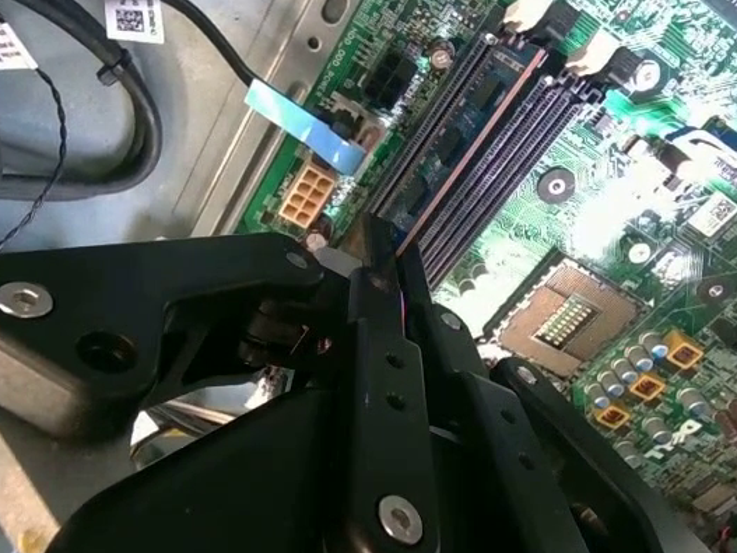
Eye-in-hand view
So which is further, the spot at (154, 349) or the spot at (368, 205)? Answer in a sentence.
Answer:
Ranking the spot at (154, 349) and the spot at (368, 205) by depth, the farther comes out as the spot at (368, 205).
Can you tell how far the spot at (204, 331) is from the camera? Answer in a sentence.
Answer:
The spot at (204, 331) lies at roughly 9.6 cm from the camera.
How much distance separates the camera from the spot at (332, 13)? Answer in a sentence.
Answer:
Looking through the camera, the spot at (332, 13) is about 15.6 cm away.
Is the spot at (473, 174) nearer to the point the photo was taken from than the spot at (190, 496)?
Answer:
nope
